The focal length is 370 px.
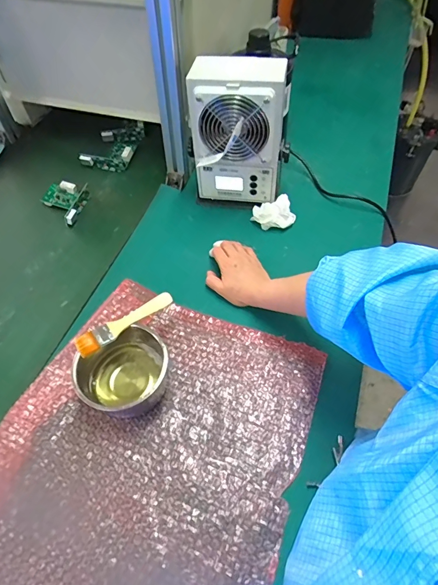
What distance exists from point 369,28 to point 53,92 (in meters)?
1.03

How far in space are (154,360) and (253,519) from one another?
0.789 ft

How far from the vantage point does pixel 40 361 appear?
1.919 ft

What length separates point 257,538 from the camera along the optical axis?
43.1 centimetres

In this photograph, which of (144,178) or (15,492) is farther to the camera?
(144,178)

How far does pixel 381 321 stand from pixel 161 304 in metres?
0.31

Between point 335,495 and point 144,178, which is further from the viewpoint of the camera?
point 144,178

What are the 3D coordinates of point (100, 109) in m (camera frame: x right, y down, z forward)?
(-0.258, -0.397, 0.812)

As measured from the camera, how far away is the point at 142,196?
795mm

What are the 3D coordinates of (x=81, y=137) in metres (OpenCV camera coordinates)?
(-0.334, -0.375, 0.909)

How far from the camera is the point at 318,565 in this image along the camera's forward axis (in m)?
0.27

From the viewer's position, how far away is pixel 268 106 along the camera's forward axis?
1.877 ft

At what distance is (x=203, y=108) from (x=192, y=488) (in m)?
0.55

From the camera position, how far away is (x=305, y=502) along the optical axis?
0.46 m

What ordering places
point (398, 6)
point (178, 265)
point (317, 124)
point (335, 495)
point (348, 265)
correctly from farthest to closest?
point (398, 6) → point (317, 124) → point (178, 265) → point (348, 265) → point (335, 495)

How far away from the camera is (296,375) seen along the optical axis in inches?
21.45

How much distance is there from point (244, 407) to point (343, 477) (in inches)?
9.60

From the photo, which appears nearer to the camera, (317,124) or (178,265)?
(178,265)

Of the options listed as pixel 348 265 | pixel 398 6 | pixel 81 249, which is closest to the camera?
pixel 348 265

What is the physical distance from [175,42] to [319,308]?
48.9 centimetres

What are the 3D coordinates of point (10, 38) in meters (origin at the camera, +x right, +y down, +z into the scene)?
(-0.422, -0.512, 0.756)

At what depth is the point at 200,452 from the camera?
1.610 feet

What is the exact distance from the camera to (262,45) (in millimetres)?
721
